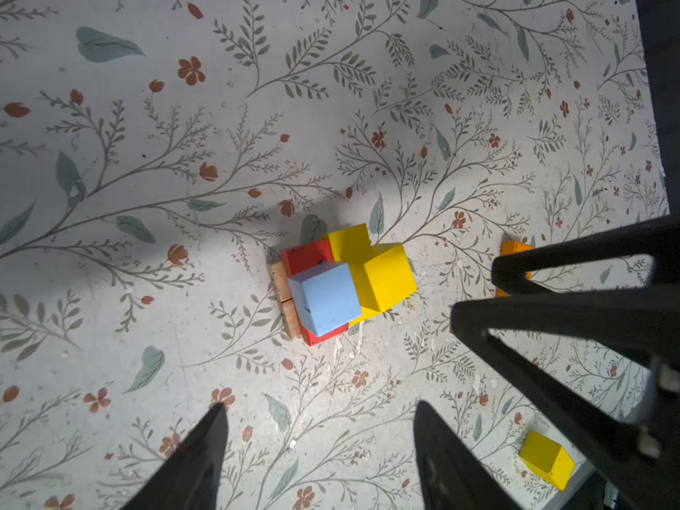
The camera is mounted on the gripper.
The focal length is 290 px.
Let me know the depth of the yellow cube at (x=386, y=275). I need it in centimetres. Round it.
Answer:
Close to 17 cm.
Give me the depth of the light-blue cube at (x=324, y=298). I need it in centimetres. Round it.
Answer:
The depth is 15 cm.
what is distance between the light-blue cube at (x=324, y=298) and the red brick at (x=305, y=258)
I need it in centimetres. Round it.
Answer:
approx 4 cm
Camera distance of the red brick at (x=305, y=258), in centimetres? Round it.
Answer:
Approximately 18 cm.
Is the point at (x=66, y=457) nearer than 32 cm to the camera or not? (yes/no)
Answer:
yes
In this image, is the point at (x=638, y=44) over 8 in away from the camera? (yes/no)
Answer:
yes
